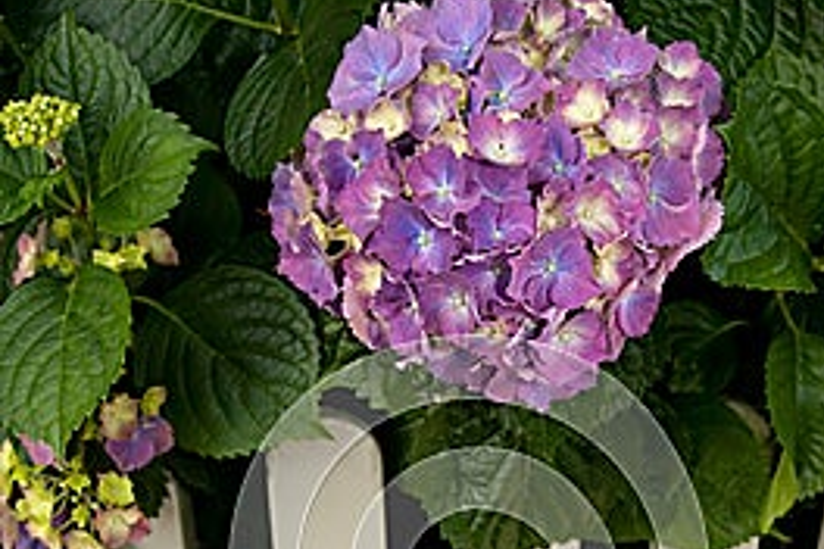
How wide is the pink hydrangea flower cluster at <504, 185>, so I know how far to open the claw?

Around 7.4 inches

Can you tell how far the large serrated leaf at <791, 170> is from the camera?

Around 43.8 inches

Measure the purple flower petal at <376, 67> for me, longest side.

Around 1.6 inches

